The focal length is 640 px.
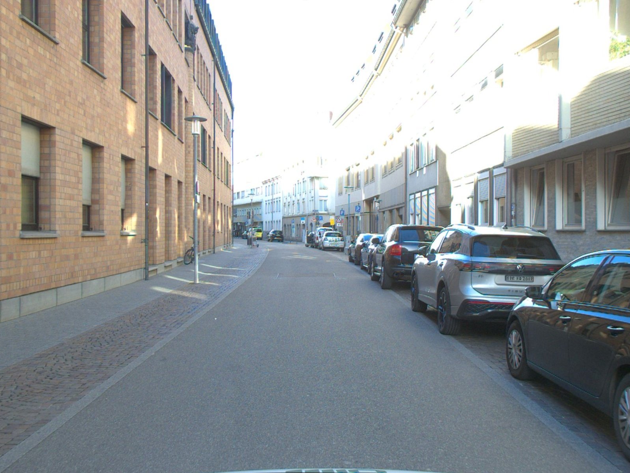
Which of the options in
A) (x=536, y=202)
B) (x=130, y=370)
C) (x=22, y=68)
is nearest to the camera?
(x=130, y=370)

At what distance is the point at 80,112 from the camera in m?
14.2

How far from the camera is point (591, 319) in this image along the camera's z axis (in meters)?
5.32

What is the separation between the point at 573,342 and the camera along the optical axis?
18.5ft

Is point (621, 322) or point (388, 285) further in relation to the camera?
point (388, 285)

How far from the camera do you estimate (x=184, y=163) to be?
90.8ft

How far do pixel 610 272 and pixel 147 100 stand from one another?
16.7 metres

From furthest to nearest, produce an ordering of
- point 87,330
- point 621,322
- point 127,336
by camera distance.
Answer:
point 87,330, point 127,336, point 621,322

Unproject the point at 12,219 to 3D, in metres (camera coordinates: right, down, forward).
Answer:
(-5.27, -0.28, 10.97)

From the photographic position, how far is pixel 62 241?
13.1m

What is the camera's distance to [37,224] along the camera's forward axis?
12.7 metres

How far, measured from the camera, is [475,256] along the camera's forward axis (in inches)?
361

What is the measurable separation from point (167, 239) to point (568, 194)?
1563 cm

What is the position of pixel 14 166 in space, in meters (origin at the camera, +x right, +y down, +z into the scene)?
(-5.25, -1.17, 11.00)

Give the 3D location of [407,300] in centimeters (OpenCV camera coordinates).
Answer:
(202, 132, 1389)

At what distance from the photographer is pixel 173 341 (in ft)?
29.0

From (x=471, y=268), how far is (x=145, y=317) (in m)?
5.90

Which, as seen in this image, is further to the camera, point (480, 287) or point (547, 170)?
point (547, 170)

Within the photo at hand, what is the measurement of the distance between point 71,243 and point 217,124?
108 ft

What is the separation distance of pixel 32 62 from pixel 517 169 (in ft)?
38.3

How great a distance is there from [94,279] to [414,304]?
297 inches

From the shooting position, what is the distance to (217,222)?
4489 centimetres

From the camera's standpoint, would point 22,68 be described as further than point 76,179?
No
